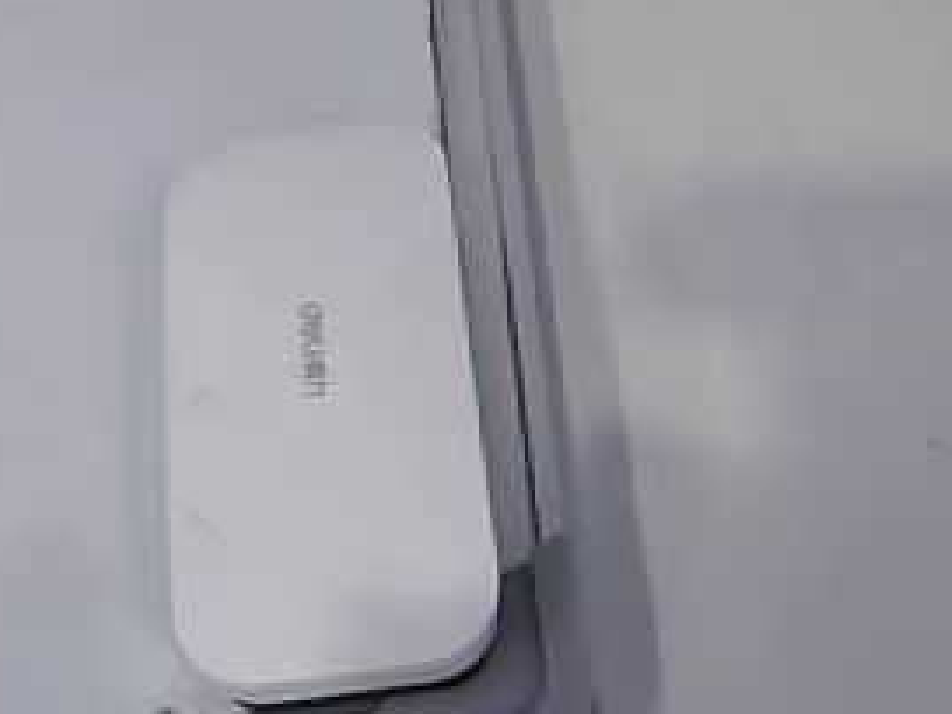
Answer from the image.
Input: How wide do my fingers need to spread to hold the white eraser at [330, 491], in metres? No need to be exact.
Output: I'd say 0.06 metres.
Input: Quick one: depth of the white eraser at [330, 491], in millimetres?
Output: I'd estimate 329 millimetres.
